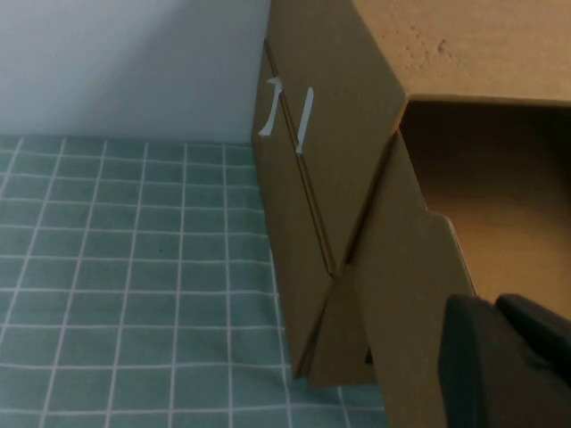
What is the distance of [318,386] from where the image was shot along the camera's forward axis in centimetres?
46.9

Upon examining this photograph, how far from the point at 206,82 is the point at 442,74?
1.400 feet

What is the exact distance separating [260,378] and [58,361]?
0.172 meters

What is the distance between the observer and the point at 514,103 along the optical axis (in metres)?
0.296

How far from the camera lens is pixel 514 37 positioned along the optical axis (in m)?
0.350

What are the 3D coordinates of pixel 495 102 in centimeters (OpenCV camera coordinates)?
(11.4, -6.3, 29.3)

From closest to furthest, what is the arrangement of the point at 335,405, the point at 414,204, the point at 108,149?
1. the point at 414,204
2. the point at 335,405
3. the point at 108,149

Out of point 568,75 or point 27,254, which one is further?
point 27,254

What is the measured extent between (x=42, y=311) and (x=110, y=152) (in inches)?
9.89

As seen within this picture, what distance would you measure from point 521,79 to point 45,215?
0.484 m

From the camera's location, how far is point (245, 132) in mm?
726

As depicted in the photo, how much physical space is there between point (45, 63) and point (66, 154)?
0.107m

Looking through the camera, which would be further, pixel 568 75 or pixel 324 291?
pixel 324 291

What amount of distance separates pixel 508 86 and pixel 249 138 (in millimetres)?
466

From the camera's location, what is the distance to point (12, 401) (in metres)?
0.432

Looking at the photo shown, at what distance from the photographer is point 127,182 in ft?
2.116

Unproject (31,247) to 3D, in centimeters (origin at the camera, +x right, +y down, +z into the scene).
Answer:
(-25.2, 2.9, 55.2)

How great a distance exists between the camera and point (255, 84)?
68.0 centimetres

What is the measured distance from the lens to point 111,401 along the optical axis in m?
0.443

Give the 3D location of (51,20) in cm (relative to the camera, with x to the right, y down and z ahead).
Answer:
(-25.4, -21.9, 60.4)

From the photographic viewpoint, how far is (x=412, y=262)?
0.909 ft

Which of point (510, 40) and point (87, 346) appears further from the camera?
point (87, 346)

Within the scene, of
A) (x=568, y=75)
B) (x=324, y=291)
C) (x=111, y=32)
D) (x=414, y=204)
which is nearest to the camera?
(x=414, y=204)
